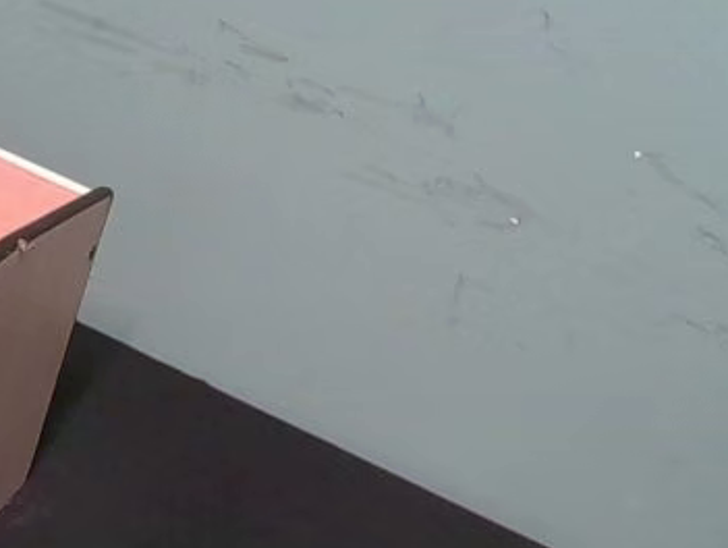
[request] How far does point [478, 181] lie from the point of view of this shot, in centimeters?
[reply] 42.0 centimeters, roughly.
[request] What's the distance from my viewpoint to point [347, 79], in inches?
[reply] Roughly 16.3 inches.
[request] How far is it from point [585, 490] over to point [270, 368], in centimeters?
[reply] Looks like 18.6 centimeters.
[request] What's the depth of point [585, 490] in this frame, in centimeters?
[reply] Point [585, 490] sits about 46.1 centimeters away.
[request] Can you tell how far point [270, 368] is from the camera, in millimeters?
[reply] The camera is 466 millimeters from point [270, 368].
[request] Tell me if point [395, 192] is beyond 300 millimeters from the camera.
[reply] Yes
